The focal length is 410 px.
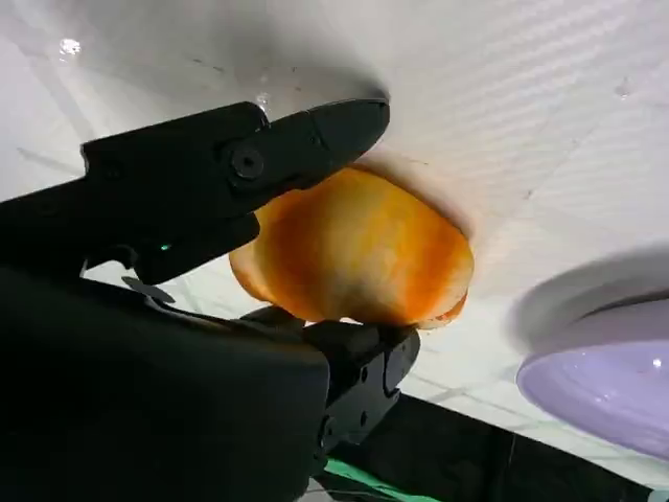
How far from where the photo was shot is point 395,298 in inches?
5.48

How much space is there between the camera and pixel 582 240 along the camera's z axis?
0.140 m

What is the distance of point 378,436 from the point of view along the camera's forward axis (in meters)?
0.666

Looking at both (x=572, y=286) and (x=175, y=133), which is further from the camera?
(x=572, y=286)

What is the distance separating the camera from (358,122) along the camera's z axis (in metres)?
0.099

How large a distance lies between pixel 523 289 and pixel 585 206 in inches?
2.45

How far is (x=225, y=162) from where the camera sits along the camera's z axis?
80 millimetres

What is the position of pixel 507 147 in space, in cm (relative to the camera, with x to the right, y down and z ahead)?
(5.0, -3.1, 11.8)

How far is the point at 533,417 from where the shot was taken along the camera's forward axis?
363mm

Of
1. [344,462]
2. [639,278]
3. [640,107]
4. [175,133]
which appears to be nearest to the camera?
[175,133]

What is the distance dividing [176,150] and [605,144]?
0.343 ft

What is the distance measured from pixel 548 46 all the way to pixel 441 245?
2.73 inches

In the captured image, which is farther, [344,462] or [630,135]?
[344,462]

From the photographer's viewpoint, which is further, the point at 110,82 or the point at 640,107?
the point at 110,82

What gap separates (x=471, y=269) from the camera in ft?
0.507

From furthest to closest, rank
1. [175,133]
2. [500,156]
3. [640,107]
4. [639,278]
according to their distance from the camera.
[639,278], [500,156], [640,107], [175,133]

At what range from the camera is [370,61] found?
109 millimetres

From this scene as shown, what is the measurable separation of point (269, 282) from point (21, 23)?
12.9cm

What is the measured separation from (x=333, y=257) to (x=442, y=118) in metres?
0.054

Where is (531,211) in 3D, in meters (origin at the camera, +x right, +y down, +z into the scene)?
(0.066, -0.014, 0.137)

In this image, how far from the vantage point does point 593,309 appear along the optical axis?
174 millimetres

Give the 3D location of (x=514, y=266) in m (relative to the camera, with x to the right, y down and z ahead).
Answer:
(0.074, 0.005, 0.168)

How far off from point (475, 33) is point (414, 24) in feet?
0.047
